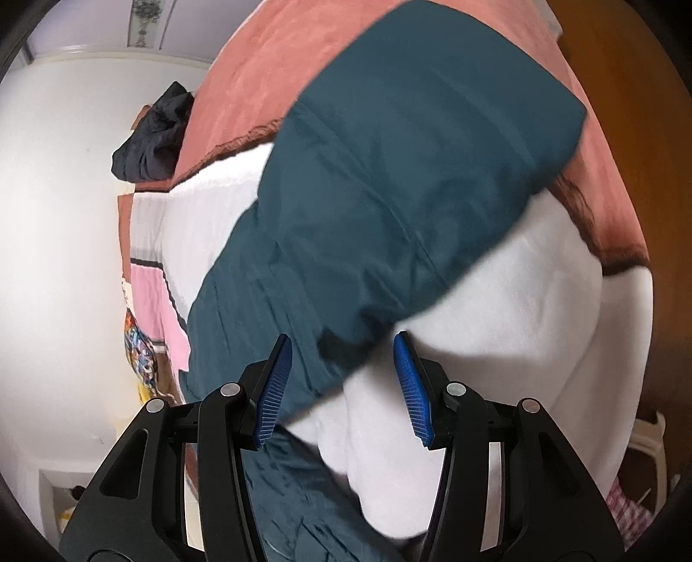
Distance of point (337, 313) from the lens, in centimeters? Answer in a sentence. From where the picture was taken, point (337, 313) is about 12.1 centimeters away.
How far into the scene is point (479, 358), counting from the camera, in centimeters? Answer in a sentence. Measured from the camera, point (479, 358) is 9.6 centimeters away.
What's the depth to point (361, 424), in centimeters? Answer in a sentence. Seen from the camera, point (361, 424) lies at a depth of 13.0 centimeters.
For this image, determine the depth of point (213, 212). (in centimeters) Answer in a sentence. Point (213, 212) is at a depth of 30.6 centimeters.
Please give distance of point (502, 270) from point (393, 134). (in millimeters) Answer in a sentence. The Euclidean distance from point (502, 270) to point (393, 134) measures 70 millimeters.
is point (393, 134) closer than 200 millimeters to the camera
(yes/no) yes
